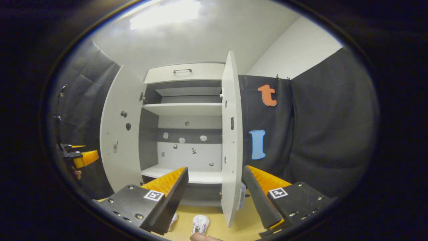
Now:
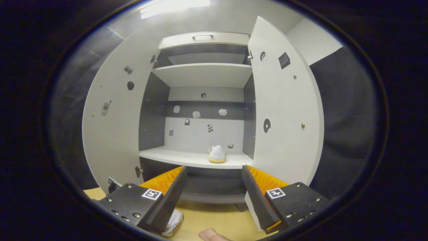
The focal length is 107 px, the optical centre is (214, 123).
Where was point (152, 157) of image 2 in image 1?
[151, 175]
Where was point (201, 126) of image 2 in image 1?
[187, 149]
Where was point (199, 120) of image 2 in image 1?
[185, 144]
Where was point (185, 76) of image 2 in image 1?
[170, 110]
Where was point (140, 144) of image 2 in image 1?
[141, 166]
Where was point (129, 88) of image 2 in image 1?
[128, 129]
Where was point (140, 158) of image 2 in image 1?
[142, 176]
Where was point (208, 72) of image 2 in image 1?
[188, 108]
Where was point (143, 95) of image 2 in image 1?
[138, 130]
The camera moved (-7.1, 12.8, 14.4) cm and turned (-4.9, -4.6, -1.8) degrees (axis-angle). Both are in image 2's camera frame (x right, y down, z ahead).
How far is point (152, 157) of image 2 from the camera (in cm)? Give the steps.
In image 1: (151, 175)
Lens distortion: too large to triangulate
Estimated depth ≈ 35.4 cm
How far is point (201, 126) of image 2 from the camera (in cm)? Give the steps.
In image 1: (187, 149)
Lens distortion: too large to triangulate
Estimated depth ≈ 64.5 cm
